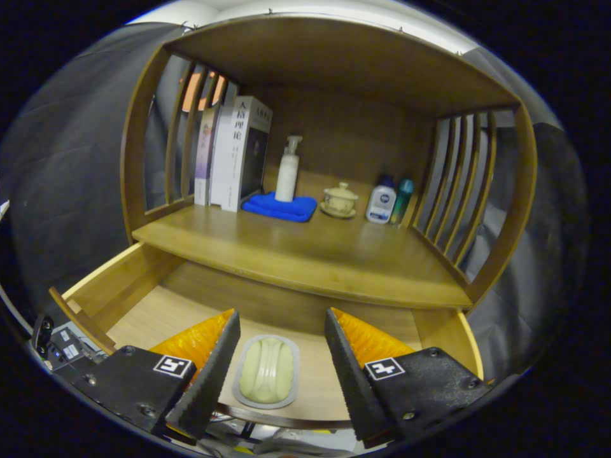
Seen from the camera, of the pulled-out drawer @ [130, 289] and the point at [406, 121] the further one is the point at [406, 121].
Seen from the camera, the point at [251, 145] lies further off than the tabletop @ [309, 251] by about 8.6 centimeters.
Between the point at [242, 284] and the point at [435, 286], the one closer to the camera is the point at [435, 286].
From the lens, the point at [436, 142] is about 40.4 centimeters away.
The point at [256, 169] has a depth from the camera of 45.5 centimeters.
